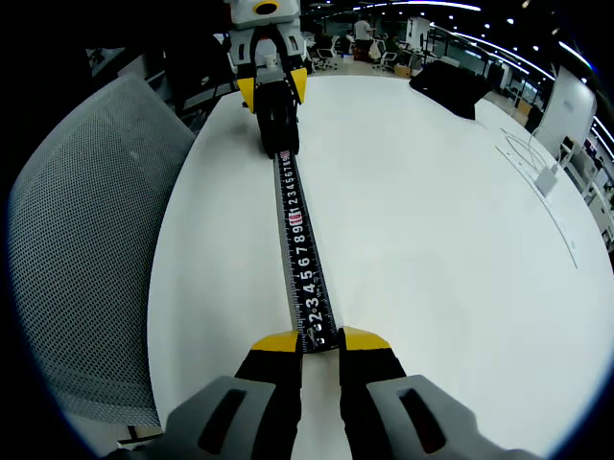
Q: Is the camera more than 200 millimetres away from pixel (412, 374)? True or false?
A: False
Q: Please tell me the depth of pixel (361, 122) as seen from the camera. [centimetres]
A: 28.1
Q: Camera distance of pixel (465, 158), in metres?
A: 0.233
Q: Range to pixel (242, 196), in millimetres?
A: 199
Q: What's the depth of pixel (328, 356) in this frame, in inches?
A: 4.6
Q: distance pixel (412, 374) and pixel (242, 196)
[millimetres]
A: 217
